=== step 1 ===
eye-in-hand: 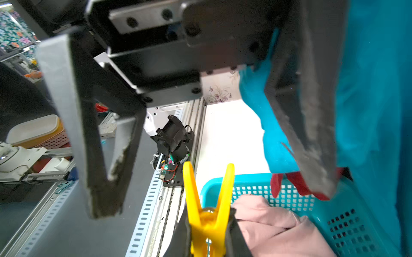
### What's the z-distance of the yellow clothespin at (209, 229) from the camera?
0.070m.

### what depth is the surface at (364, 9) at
0.075m.

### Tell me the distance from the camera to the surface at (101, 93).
0.082m.

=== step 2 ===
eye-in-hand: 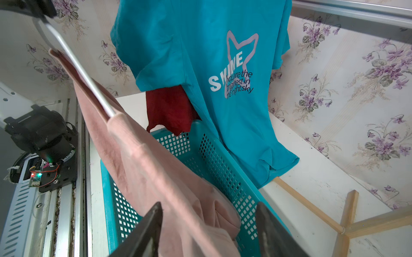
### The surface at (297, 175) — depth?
0.455m.

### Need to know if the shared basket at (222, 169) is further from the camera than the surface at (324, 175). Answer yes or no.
No.

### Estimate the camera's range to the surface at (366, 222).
0.301m.

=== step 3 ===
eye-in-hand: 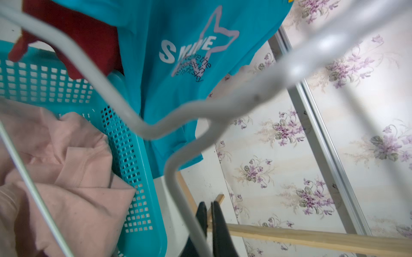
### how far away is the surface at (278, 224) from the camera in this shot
0.551m.

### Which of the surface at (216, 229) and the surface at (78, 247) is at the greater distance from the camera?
The surface at (78, 247).

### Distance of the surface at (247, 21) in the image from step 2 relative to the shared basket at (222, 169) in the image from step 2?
0.332m.

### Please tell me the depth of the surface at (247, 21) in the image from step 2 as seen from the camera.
0.331m.

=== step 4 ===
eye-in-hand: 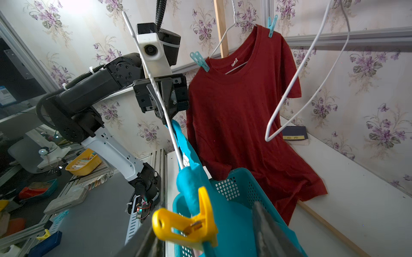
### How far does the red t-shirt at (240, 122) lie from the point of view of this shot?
0.467m.

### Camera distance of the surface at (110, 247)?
0.497m.

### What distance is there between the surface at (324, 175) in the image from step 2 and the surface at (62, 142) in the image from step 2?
0.777m.

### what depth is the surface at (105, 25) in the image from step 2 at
0.539m.

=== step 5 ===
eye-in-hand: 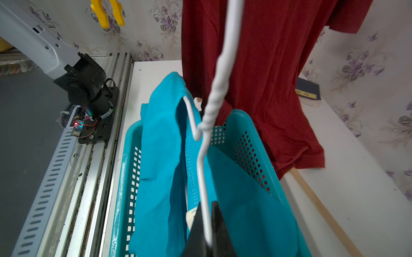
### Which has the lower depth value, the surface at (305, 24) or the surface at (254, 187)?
The surface at (254, 187).

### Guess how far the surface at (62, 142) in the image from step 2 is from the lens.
0.391m.

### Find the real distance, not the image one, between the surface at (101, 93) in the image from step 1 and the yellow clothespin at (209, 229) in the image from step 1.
0.089m.

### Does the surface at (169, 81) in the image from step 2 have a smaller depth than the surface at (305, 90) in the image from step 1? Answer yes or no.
No.

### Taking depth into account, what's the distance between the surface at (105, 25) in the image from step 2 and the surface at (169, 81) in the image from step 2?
0.518m.

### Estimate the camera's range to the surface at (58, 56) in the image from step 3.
0.220m.

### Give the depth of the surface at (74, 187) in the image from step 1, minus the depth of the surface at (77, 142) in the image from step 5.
0.157m.

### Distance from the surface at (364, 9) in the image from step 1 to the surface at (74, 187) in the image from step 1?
0.783m.

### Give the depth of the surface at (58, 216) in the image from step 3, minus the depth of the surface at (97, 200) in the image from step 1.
0.113m.

